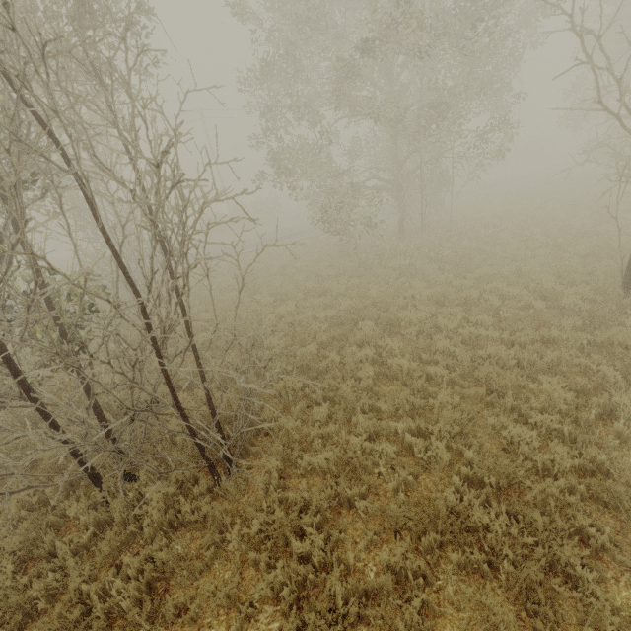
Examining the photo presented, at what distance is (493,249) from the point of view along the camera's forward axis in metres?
12.9

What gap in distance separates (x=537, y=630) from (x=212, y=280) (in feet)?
54.0

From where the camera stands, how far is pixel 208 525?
441cm

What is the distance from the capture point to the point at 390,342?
24.7 ft

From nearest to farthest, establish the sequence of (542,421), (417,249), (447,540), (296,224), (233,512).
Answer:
(447,540) < (233,512) < (542,421) < (417,249) < (296,224)

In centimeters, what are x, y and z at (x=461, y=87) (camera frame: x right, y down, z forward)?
(509, -794, 1098)

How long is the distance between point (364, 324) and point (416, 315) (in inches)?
58.3

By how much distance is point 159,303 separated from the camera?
185 inches

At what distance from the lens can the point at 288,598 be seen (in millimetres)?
3604

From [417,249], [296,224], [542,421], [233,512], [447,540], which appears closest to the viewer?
[447,540]

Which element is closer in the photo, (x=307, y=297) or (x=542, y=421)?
(x=542, y=421)

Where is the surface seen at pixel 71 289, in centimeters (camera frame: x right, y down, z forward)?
(-452, -48, 584)

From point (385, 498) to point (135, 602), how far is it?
11.5 ft

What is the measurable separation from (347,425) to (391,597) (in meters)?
3.03

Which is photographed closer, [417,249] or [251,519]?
[251,519]

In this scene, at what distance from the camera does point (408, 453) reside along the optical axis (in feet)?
17.8

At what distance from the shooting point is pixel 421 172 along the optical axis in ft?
50.9

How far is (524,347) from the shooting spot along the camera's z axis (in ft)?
23.8

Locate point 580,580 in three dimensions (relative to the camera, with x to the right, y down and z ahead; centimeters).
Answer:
(279, 279, 332)

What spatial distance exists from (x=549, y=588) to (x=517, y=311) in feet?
21.2

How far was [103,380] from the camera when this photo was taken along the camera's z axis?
9031mm

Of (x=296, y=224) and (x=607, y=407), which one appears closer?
(x=607, y=407)

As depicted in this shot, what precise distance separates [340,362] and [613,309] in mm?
6769
